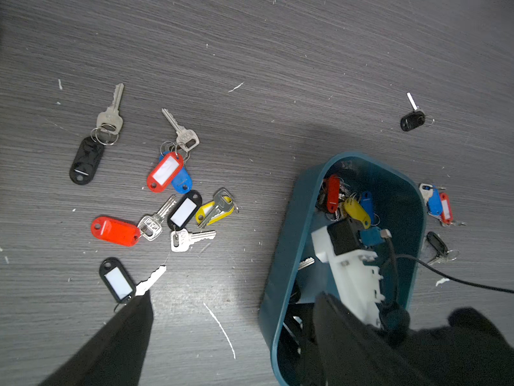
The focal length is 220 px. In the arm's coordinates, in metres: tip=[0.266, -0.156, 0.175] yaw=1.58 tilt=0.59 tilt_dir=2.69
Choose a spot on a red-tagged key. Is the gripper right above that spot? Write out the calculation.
Red-tagged key: pixel (169, 166)
Going straight down, the gripper lands at: (188, 241)
Gap right in the image ≈ -0.022 m
Gap up in the image ≈ 0.079 m
Image right, in the arm's axes = (cos(yaw), sin(yaw)) = (cos(1.58), sin(1.58)) = (-0.009, 1.000)
Image up, in the arm's axes = (-sin(yaw), cos(yaw)) = (-1.000, -0.009)
Move = gap right × image right + gap up × image up = -0.022 × (-0.009, 1.000) + 0.079 × (-1.000, -0.009) = (-0.079, -0.023) m
New position = tip + move = (0.266, -0.156) + (-0.079, -0.023) = (0.187, -0.179) m
Distance to move = √((-0.079)² + (-0.023)²) = 0.082 m
Lined up (within 0.02 m)? 0.082 ≥ 0.02, so no
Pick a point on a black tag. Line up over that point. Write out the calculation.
Black tag: pixel (89, 154)
Going straight down, the gripper lands at: (188, 241)
Gap right in the image ≈ -0.101 m
Gap up in the image ≈ 0.089 m
Image right, in the arm's axes = (cos(yaw), sin(yaw)) = (cos(1.58), sin(1.58)) = (-0.009, 1.000)
Image up, in the arm's axes = (-sin(yaw), cos(yaw)) = (-1.000, -0.009)
Move = gap right × image right + gap up × image up = -0.101 × (-0.009, 1.000) + 0.089 × (-1.000, -0.009) = (-0.088, -0.102) m
New position = tip + move = (0.266, -0.156) + (-0.088, -0.102) = (0.178, -0.258) m
Distance to move = √((-0.088)² + (-0.102)²) = 0.135 m
Lined up already (within 0.02 m)? 0.135 ≥ 0.02, so no
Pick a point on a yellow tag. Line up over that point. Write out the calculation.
Yellow tag: pixel (350, 209)
Going straight down, the gripper lands at: (188, 241)
Gap right in the image ≈ 0.212 m
Gap up in the image ≈ 0.031 m
Image right, in the arm's axes = (cos(yaw), sin(yaw)) = (cos(1.58), sin(1.58)) = (-0.009, 1.000)
Image up, in the arm's axes = (-sin(yaw), cos(yaw)) = (-1.000, -0.009)
Move = gap right × image right + gap up × image up = 0.212 × (-0.009, 1.000) + 0.031 × (-1.000, -0.009) = (-0.033, 0.212) m
New position = tip + move = (0.266, -0.156) + (-0.033, 0.212) = (0.233, 0.056) m
Distance to move = √((-0.033)² + 0.212²) = 0.215 m
Lined up already (within 0.02 m)? 0.215 ≥ 0.02, so no
